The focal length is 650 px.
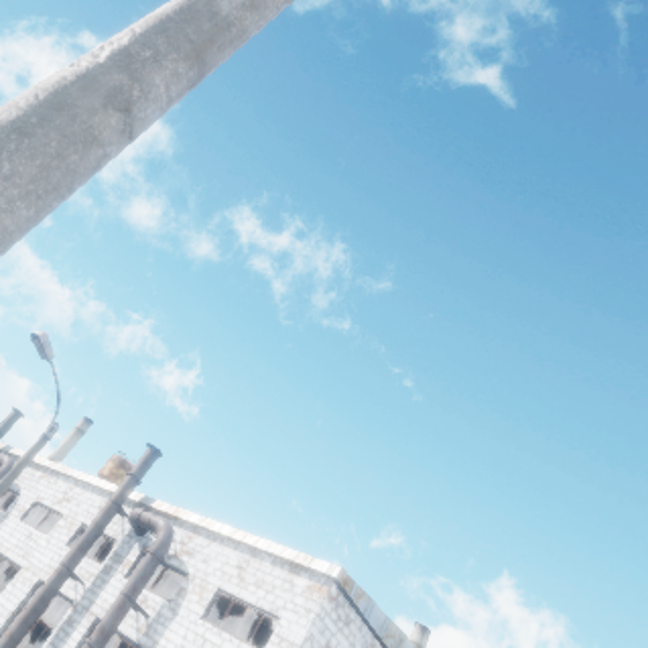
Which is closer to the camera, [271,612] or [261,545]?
[271,612]

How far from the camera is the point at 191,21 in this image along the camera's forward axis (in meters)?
2.24

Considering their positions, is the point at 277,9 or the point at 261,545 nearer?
the point at 277,9

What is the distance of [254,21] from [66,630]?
27.5 meters

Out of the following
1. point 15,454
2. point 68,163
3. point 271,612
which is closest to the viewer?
point 68,163

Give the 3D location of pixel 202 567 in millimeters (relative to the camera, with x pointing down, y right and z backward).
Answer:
(8186, -4510, -24647)

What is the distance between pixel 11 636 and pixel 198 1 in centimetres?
2752

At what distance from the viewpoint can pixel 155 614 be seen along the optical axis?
2408 centimetres

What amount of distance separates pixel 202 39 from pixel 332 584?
2154cm

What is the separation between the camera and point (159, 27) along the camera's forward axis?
7.07ft

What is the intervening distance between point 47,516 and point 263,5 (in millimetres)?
46061

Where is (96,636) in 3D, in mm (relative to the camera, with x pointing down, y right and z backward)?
(9782, -7585, -22812)

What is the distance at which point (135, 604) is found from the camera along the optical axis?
934 inches

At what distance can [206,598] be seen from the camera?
2362cm

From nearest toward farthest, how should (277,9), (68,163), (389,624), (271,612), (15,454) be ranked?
(68,163) < (277,9) < (271,612) < (389,624) < (15,454)

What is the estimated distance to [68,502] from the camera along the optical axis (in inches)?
1220

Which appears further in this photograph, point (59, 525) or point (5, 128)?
point (59, 525)

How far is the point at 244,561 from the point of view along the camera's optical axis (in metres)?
24.0

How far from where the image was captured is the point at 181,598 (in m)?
24.1

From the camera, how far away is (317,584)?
72.5ft

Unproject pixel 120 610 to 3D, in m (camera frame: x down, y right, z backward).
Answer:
(9.17, -6.97, -23.33)

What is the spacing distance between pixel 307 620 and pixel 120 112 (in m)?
21.4

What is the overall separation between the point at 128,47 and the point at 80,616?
27.4 m
